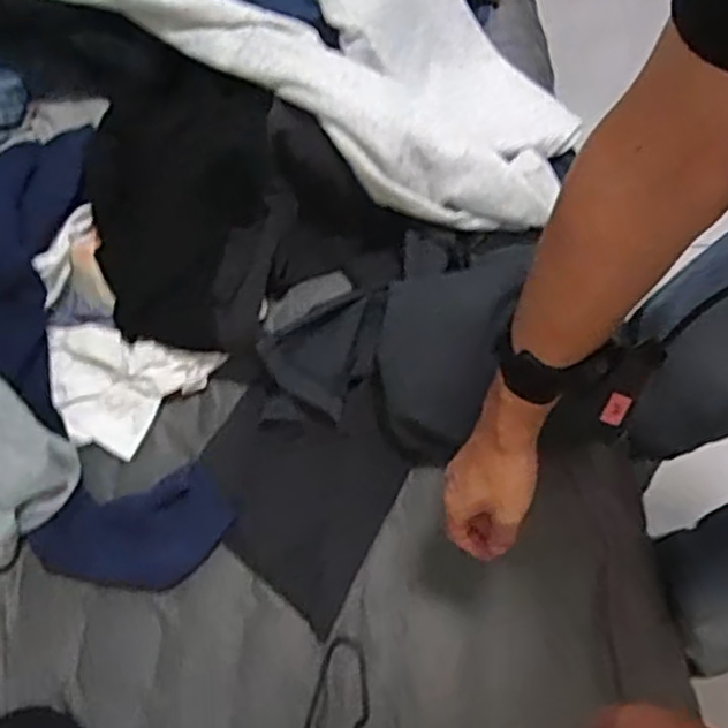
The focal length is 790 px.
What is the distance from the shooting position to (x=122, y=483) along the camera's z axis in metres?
0.805

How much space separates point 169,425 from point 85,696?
0.246m

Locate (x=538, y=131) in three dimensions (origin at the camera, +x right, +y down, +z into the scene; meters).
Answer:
(0.197, -0.263, 0.858)

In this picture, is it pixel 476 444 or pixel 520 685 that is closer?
pixel 476 444

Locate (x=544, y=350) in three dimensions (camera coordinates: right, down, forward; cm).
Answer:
(10.7, -1.0, 46.7)

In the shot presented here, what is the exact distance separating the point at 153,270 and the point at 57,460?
202 millimetres

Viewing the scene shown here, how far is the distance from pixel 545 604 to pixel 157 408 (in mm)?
421

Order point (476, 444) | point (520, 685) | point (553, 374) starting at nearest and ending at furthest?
point (553, 374)
point (476, 444)
point (520, 685)

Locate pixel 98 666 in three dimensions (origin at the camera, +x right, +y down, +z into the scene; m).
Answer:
(-0.237, 0.265, 0.742)

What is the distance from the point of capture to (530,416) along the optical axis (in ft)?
1.718

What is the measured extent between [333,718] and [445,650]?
0.114 metres

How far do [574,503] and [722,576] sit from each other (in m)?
0.150

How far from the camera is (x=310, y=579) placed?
76.4 centimetres

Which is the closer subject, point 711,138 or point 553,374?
point 711,138

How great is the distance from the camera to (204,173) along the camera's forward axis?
0.753m

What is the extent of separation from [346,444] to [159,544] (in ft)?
0.635

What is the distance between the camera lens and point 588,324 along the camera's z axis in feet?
1.459

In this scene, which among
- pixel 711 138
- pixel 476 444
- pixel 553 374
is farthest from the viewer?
pixel 476 444

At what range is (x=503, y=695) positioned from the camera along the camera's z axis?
742 mm

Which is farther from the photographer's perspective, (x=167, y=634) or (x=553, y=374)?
(x=167, y=634)

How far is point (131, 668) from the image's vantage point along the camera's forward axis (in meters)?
0.740

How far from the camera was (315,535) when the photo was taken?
77.3 centimetres

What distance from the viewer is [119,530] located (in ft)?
2.433
